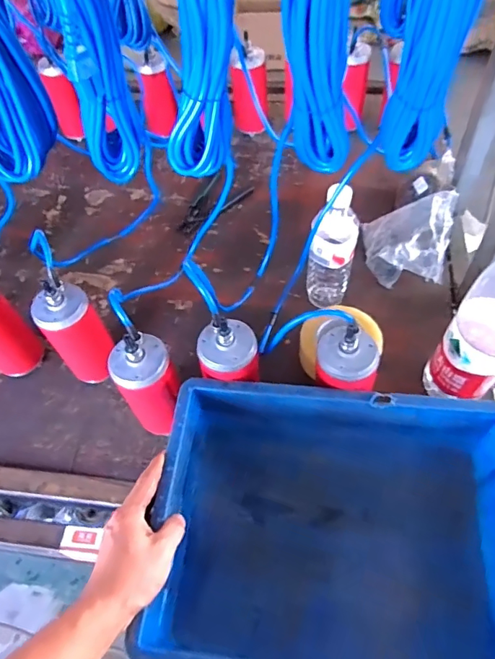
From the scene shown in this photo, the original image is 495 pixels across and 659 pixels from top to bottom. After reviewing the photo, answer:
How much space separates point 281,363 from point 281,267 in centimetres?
20.6

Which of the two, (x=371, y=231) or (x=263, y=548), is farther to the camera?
(x=371, y=231)

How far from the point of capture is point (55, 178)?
1032mm

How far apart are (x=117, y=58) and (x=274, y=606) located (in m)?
0.629

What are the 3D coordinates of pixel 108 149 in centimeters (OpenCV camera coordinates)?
(-17.5, -22.6, 58.0)

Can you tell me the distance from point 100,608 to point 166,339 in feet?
1.548

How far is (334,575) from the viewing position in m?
0.537

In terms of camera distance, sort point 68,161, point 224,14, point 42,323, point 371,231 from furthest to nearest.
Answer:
1. point 68,161
2. point 371,231
3. point 42,323
4. point 224,14

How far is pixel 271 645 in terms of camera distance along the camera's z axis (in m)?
0.516

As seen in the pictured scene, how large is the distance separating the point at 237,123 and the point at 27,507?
121.3 cm

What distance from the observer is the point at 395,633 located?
50.7 cm

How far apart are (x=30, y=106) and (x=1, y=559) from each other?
1.278 metres

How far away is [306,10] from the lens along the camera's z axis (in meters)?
0.382

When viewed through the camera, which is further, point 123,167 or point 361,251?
point 361,251

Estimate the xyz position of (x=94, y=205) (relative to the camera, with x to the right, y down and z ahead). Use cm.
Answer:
(-32.4, -26.3, 97.5)

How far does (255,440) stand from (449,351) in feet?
0.915

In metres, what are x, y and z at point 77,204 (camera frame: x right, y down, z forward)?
(-0.362, -0.267, 0.983)

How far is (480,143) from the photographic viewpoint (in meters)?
0.764

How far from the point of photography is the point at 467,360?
583 mm

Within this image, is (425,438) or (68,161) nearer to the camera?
(425,438)

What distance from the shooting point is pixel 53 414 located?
740 mm

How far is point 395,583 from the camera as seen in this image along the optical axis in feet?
1.742

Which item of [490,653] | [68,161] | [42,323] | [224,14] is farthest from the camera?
[68,161]
